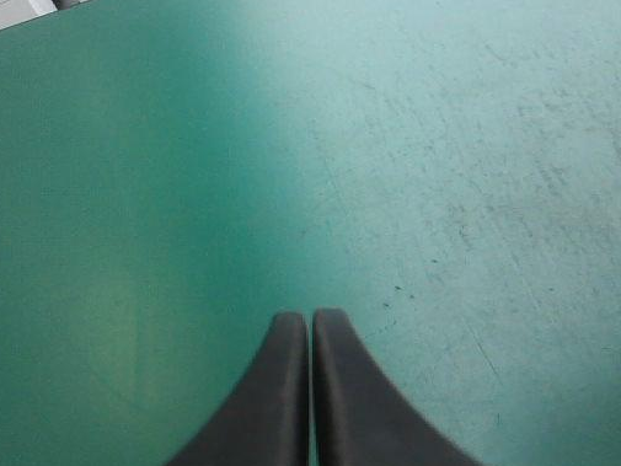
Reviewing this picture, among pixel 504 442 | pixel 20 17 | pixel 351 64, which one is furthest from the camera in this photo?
pixel 20 17

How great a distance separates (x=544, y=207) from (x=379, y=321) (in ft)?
0.435

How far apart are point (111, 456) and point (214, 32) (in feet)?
1.244

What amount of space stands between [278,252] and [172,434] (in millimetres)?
133

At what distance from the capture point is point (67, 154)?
1.710 ft

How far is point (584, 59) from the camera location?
1.506 feet

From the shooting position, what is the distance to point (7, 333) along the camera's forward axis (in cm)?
43.7

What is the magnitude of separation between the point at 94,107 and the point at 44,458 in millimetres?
302

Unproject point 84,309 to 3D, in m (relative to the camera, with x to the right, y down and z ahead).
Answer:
(-0.160, 0.054, 0.434)

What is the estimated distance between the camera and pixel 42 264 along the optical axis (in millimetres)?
463

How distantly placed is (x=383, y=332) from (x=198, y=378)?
0.119 meters

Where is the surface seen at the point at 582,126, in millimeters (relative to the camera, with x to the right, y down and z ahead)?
(190, -75, 428)

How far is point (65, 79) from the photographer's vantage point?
0.576 meters

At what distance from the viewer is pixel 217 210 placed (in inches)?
17.96

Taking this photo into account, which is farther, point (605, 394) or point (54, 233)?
point (54, 233)

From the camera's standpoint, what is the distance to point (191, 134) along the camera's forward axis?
0.503m

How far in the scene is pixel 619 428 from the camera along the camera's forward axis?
0.327 metres

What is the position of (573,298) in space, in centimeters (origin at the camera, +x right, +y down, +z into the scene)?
(15.5, 3.8, 36.7)

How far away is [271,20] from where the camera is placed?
0.561 metres

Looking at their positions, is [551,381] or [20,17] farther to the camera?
[20,17]

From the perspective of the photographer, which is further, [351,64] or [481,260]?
[351,64]

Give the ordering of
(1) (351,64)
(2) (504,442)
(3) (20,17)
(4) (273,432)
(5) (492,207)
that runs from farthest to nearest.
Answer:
(3) (20,17)
(1) (351,64)
(5) (492,207)
(2) (504,442)
(4) (273,432)

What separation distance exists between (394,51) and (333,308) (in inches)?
9.32
